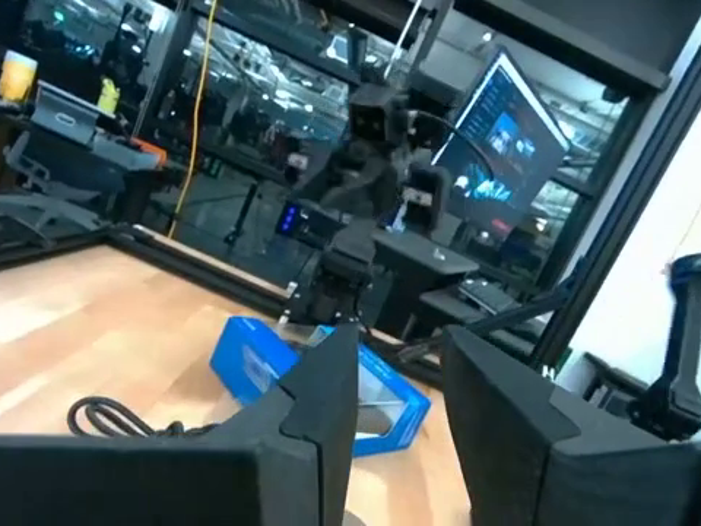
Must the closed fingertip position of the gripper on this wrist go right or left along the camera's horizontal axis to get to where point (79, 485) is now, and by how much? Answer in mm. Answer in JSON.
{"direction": "left", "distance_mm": 31}

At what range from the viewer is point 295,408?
68 mm

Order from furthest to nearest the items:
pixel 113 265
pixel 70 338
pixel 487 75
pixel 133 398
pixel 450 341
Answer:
pixel 487 75
pixel 113 265
pixel 70 338
pixel 133 398
pixel 450 341

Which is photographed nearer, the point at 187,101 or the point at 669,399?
the point at 669,399

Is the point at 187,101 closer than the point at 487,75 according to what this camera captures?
No

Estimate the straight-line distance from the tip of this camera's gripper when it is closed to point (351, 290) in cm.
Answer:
64.8

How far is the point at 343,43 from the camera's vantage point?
3.428 meters

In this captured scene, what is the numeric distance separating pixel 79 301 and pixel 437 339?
1.754 ft

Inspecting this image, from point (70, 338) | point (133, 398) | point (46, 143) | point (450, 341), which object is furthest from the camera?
point (46, 143)

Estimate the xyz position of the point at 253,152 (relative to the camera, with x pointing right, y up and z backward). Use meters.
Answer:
(-0.760, 0.862, -3.711)

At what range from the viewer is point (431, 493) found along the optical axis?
0.492m

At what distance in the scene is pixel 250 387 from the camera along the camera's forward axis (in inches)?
19.09

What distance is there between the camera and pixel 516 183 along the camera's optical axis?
55.81 inches

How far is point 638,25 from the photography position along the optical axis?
230.7 cm

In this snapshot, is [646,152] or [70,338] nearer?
[70,338]

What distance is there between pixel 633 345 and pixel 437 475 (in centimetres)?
301.4

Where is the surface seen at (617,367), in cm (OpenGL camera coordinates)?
(173.6, -68.0, -304.1)

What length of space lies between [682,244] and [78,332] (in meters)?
3.286

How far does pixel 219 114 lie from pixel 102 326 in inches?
135.79

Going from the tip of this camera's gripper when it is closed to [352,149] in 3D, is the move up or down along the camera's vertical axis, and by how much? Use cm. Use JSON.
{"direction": "up", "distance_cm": 13.7}

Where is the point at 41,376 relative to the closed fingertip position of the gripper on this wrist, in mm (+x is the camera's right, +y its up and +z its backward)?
(-276, -77, -293)

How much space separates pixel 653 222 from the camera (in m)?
2.929

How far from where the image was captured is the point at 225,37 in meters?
3.589

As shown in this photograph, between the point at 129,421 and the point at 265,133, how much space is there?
3549 mm

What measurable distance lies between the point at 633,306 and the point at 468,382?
341.9 centimetres

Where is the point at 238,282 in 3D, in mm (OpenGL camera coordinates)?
(-193, -34, -817)

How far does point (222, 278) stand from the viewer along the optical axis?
0.814 metres
